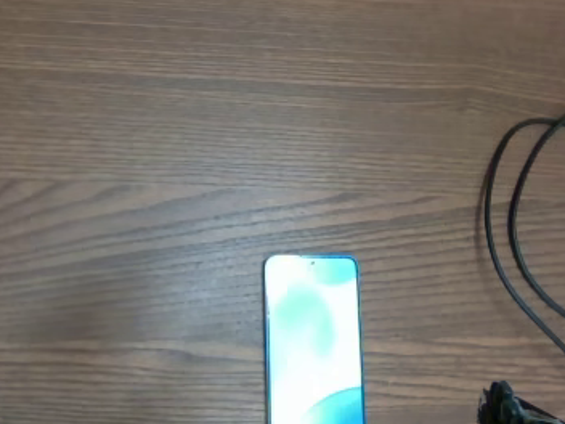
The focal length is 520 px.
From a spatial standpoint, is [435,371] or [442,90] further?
[442,90]

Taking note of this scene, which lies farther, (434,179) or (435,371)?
(434,179)

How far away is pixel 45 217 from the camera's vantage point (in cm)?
37.8

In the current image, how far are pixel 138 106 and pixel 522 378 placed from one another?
388mm

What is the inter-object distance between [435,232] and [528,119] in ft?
0.481

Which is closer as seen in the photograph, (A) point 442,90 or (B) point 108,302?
(B) point 108,302

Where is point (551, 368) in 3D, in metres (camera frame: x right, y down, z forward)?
(0.227, 0.133, 0.455)

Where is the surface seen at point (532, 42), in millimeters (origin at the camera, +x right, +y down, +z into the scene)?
(235, -160, 520)

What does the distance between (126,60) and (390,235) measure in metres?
0.261

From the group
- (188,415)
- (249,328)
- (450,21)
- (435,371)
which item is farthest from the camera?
(450,21)

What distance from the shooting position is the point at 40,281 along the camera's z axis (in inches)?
14.49

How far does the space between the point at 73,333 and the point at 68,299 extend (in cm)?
2.5

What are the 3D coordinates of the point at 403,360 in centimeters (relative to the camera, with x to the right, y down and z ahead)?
(9.7, 12.0, 42.4)

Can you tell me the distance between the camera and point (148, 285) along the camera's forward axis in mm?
387

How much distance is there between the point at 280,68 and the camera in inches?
17.75

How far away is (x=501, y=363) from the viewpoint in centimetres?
44.5

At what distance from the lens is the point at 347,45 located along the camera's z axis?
47.2 centimetres

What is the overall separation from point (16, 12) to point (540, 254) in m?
0.485

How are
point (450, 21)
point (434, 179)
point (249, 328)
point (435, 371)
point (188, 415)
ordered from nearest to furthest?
point (188, 415) → point (249, 328) → point (435, 371) → point (434, 179) → point (450, 21)

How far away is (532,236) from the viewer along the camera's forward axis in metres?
0.477

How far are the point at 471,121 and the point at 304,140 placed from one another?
158mm

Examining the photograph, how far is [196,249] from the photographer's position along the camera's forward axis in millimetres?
402

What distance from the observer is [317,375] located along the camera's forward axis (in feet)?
1.299
